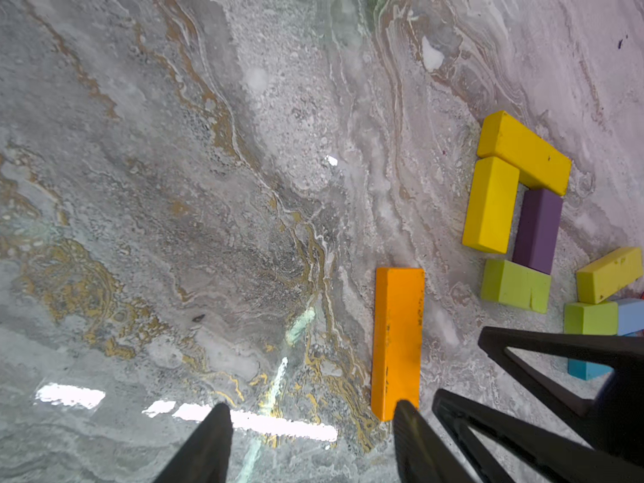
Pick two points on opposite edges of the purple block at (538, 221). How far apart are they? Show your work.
Real span ≈ 6.0 cm
Opposite edges: (530, 268), (545, 189)
Apparent span = √((545 − 530)² + (268 − 189)²) = 80 px
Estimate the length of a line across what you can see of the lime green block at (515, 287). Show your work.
Real span ≈ 3.0 cm
Opposite edges: (511, 306), (521, 265)
Apparent span = √((521 − 511)² + (306 − 265)²) = 42 px
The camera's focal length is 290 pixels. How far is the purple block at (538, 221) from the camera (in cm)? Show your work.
Depth = focal length × real span ÷ apparent span = 290 × 6.0 ÷ 80 = 21.8 cm
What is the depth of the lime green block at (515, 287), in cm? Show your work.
Depth = focal length × real span ÷ apparent span = 290 × 3.0 ÷ 42 = 20.7 cm
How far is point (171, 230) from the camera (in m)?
0.14
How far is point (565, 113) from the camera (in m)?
0.26
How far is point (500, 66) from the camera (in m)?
0.22
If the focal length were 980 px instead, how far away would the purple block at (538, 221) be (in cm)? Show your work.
Depth = focal length × real span ÷ apparent span = 980 × 6.0 ÷ 80 = 73.5 cm
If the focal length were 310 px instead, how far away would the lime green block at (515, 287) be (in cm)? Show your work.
Depth = focal length × real span ÷ apparent span = 310 × 3.0 ÷ 42 = 22.1 cm
